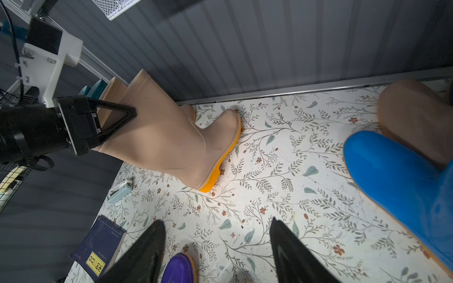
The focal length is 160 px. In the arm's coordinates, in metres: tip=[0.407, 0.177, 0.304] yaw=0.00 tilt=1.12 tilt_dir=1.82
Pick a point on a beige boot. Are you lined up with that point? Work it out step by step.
Beige boot: at (161, 143)
Where the gripper would land if lowered vertically: (287, 247)
Gap right in the picture ~ -0.167 m
Gap up in the picture ~ 0.150 m
Picture right, in the arm's axes = (cos(yaw), sin(yaw)) = (cos(0.00), sin(0.00)) = (1.000, 0.000)
Picture up, in the arm's axes = (-sin(yaw), cos(yaw)) = (0.000, 1.000)
Move = gap right * picture right + gap up * picture up = -0.167 * (1.000, 0.000) + 0.150 * (0.000, 1.000) = (-0.167, 0.150) m
Target = tip + move = (0.407, 0.177) + (-0.167, 0.150) = (0.240, 0.327) m
Length of the move = sqrt((-0.167)**2 + 0.150**2) = 0.224 m
Lined up (within 0.02 m)? 0.224 >= 0.02, so no
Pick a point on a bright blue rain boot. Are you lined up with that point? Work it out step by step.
Bright blue rain boot: at (180, 272)
Where the gripper would land if lowered vertically: (287, 247)
Gap right in the picture ~ -0.222 m
Gap up in the picture ~ -0.043 m
Picture right, in the arm's axes = (cos(yaw), sin(yaw)) = (cos(0.00), sin(0.00)) = (1.000, 0.000)
Picture up, in the arm's axes = (-sin(yaw), cos(yaw)) = (0.000, 1.000)
Move = gap right * picture right + gap up * picture up = -0.222 * (1.000, 0.000) + (-0.043) * (0.000, 1.000) = (-0.222, -0.043) m
Target = tip + move = (0.407, 0.177) + (-0.222, -0.043) = (0.185, 0.134) m
Length of the move = sqrt((-0.222)**2 + (-0.043)**2) = 0.226 m
Lined up (within 0.02 m)? 0.226 >= 0.02, so no
